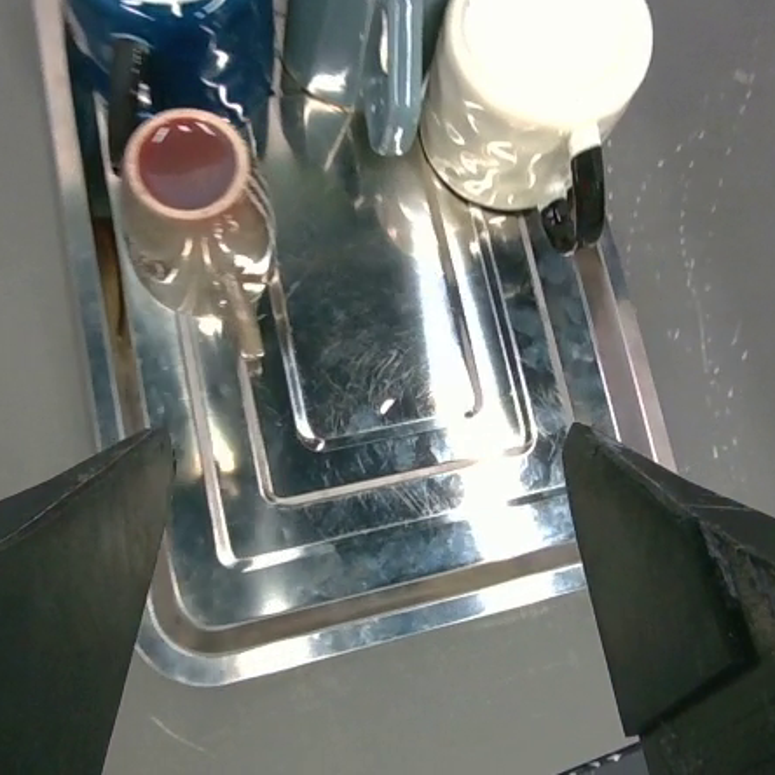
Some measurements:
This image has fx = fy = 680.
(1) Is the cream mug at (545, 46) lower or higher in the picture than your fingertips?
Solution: In the picture, the cream mug at (545, 46) appears higher than the fingertips.
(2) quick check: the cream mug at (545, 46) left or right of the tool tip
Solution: Easy: right.
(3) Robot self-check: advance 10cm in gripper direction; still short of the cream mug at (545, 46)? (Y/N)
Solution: Y.
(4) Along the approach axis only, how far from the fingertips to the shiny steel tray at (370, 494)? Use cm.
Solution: Approx. 7.1cm.
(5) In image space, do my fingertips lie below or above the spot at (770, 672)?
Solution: The fingertips appear above the spot at (770, 672) in the image.
